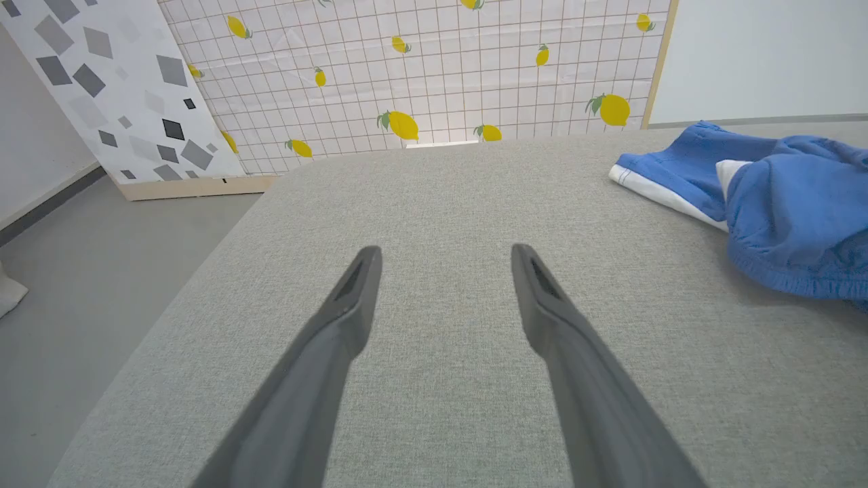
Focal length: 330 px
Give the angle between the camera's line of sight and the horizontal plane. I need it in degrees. 45
